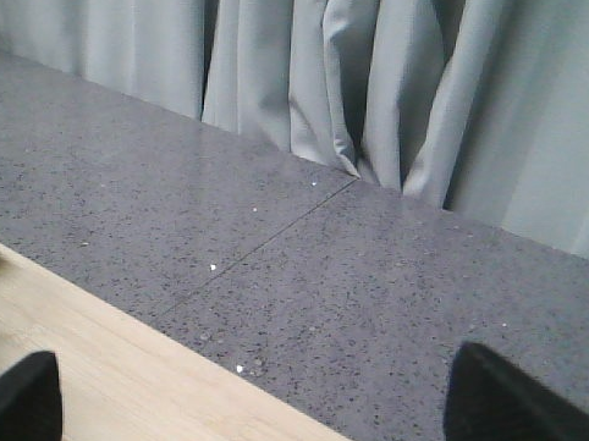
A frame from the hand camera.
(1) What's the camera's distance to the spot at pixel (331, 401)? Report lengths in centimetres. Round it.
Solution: It's about 32 centimetres away.
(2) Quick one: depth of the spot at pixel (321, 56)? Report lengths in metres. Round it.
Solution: Roughly 0.56 metres.
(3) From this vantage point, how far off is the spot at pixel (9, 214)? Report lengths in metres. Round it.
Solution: 0.44 metres.
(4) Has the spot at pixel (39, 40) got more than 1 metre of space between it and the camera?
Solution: No
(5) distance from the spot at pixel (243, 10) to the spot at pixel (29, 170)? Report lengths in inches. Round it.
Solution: Looks like 10 inches.
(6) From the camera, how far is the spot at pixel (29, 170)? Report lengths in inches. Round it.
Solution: The depth is 20 inches.
